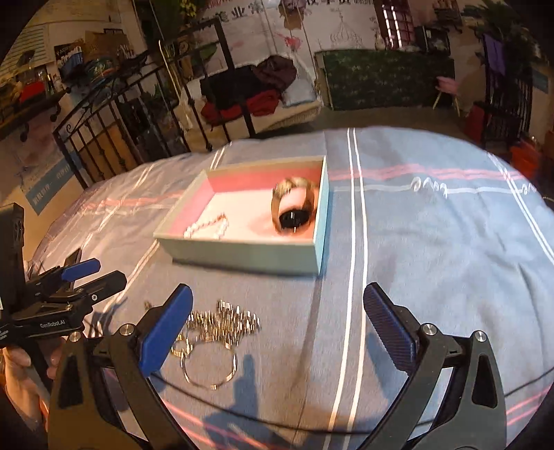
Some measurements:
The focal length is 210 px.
Operator: Find the real distance, not the image one, between pixel (268,58) and the watch at (294,207).
Robot: About 183.0 centimetres.
Operator: What's the difference between how far pixel (122,146) is and how far pixel (388,224) is from the camera?
Robot: About 71.6 centimetres.
Operator: At what distance from the camera does pixel (137,219) appear?
Robot: About 40.2 centimetres.
Operator: Estimate depth: the watch at (294,207).
Robot: About 28.5 centimetres.
Operator: what depth is pixel (130,108) at
Robot: About 118.9 centimetres.
Operator: Tell me how far into the scene pixel (237,291) sits, measured from the camera.
Robot: About 20.8 centimetres.
